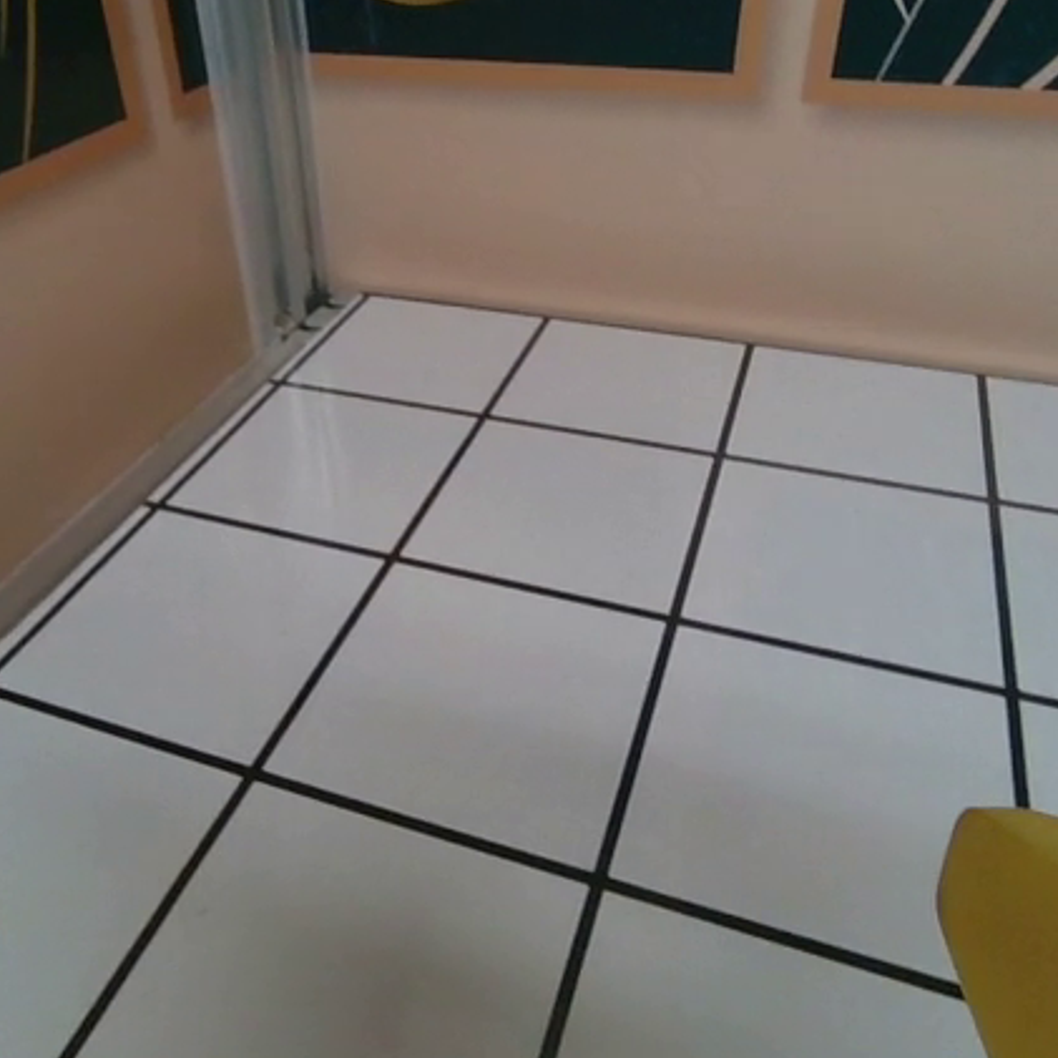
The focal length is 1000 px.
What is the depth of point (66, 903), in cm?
25.0
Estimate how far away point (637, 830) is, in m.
0.259
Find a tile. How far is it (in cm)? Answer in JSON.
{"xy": [343, 951], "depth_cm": 23.6}
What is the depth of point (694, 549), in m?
0.351
